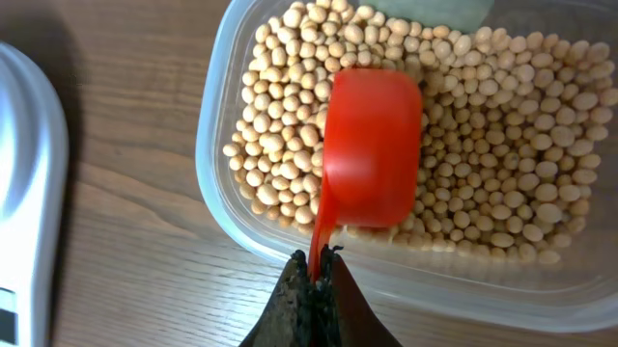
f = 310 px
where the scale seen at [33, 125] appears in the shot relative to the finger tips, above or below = Above
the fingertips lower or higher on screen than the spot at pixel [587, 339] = Higher
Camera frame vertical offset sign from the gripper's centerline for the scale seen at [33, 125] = Up
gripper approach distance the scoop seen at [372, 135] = 1.1 inches
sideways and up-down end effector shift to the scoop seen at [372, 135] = Right: 0.9 inches / up: 1.5 inches
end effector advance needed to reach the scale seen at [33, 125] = 4.5 inches
